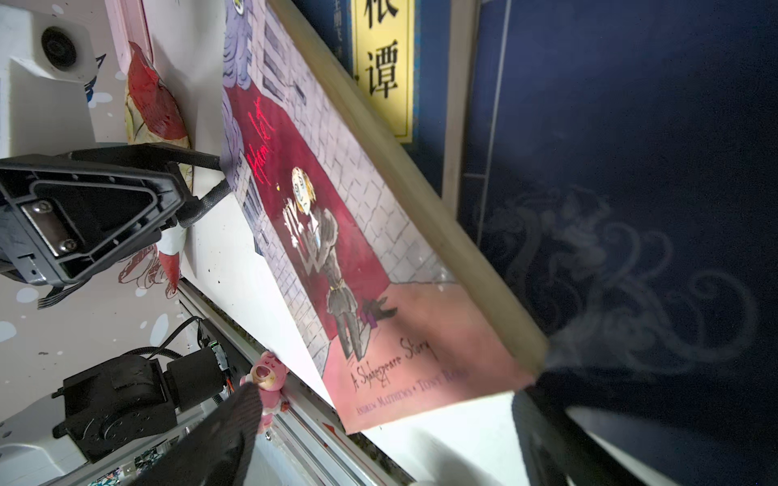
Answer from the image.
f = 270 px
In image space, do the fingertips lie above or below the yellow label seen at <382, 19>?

Below.

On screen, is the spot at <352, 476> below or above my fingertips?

Below.

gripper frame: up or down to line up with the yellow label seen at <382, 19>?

Up.

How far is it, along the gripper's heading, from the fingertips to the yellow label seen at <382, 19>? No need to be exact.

0.06 m.

